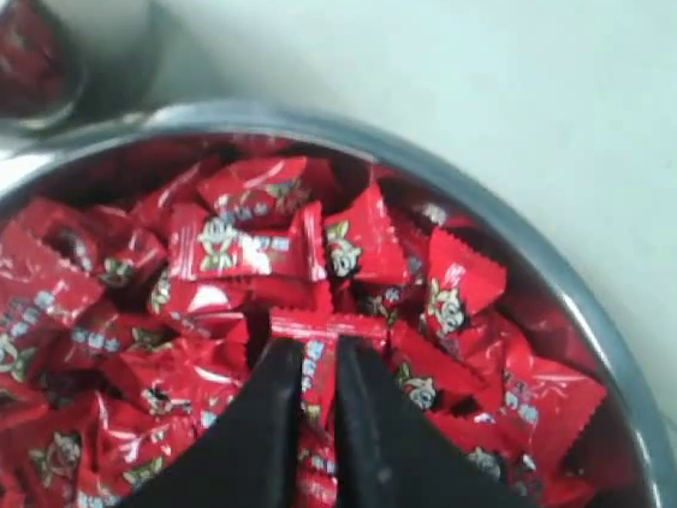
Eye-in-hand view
Operator: I'm wondering how far the red candies @ (247, 247) is from the spot at (278, 22).
A. 5 cm
B. 8 cm
Robot: B. 8 cm
Operator: Depth estimate for the red candies @ (247, 247), please.
A. 72 cm
B. 26 cm
C. 43 cm
D. 16 cm
Robot: D. 16 cm
Operator: How far does the camera sit from the spot at (67, 442)?
A. 12 cm
B. 17 cm
C. 8 cm
D. 5 cm
Robot: B. 17 cm
Operator: Compare the depth of the spot at (241, 192) and the spot at (262, 444); which is closer to the camera?
A. the spot at (241, 192)
B. the spot at (262, 444)
Robot: B. the spot at (262, 444)
Operator: How far into the scene is the spot at (278, 22), counting from the camera?
A. 9 cm
B. 19 cm
C. 13 cm
Robot: B. 19 cm
